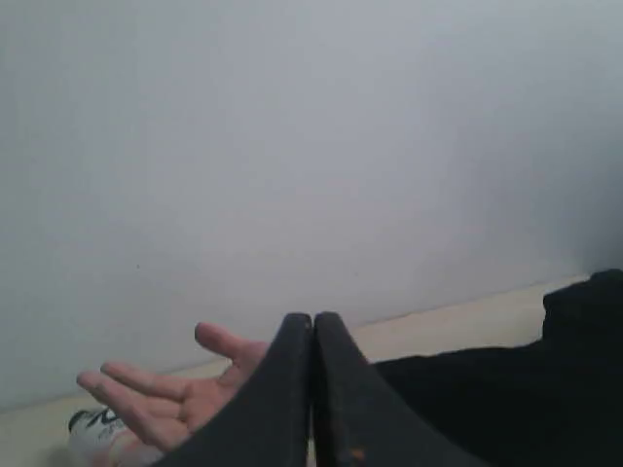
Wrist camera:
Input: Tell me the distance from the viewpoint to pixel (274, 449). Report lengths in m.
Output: 0.063 m
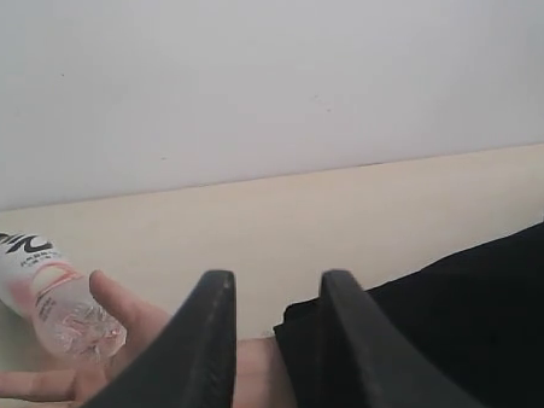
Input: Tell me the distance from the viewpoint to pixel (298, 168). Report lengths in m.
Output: 0.749 m
